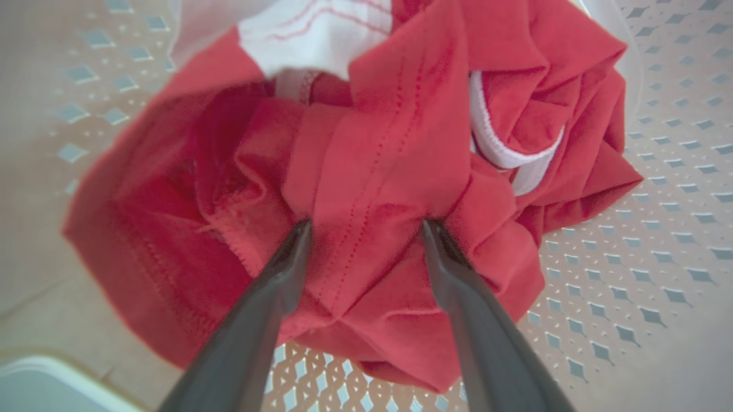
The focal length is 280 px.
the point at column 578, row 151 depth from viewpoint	12.4 centimeters
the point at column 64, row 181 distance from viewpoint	8.8 centimeters
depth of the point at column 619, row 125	13.3 centimeters
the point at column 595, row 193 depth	14.1 centimeters
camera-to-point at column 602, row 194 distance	14.1 centimeters
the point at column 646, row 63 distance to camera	14.1 centimeters
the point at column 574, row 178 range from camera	13.0 centimeters
